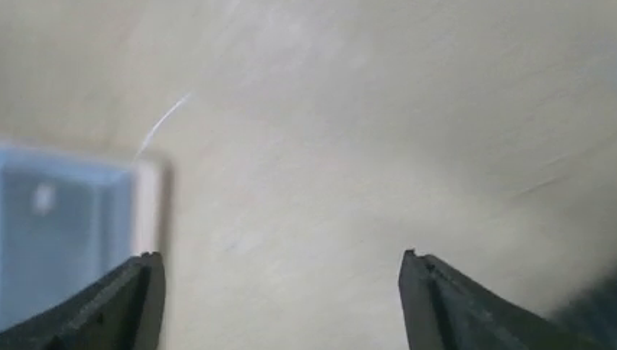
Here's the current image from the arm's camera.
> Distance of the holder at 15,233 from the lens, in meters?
Depth: 0.279 m.
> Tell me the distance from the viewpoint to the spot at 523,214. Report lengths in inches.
8.4 in or so.
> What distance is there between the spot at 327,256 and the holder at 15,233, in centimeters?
Close to 14.4 cm.
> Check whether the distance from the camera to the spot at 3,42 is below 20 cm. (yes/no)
no
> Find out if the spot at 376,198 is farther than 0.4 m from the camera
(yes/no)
no
